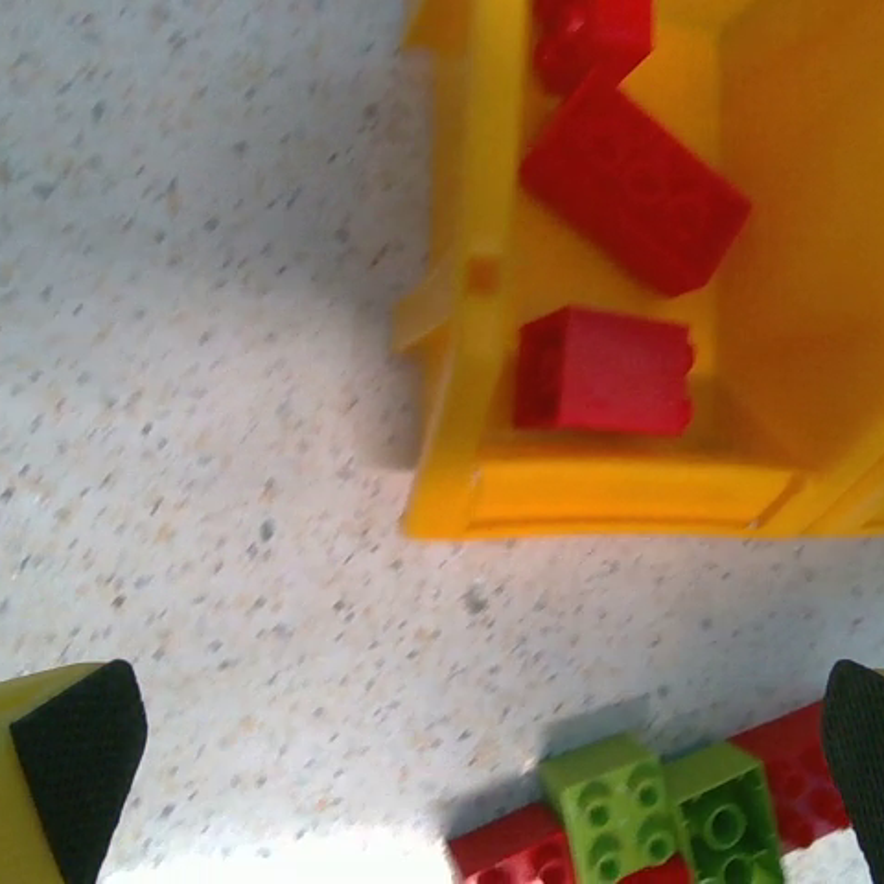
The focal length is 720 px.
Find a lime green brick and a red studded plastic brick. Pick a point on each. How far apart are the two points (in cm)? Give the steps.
Lime green brick: pixel (606, 787), depth ≈ 20.6 cm
Red studded plastic brick: pixel (603, 166), depth ≈ 20.5 cm
Difference in the image plane ≈ 17.9 cm
Depth difference = 20.6 − 20.5 = 0.1 cm
Straight-line distance = √(difference in the image plane² + depth difference²) = √(17.9² + 0.1²) = 17.9 cm
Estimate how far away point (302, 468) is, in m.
0.201
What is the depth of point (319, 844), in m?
0.200
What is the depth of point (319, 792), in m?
0.200
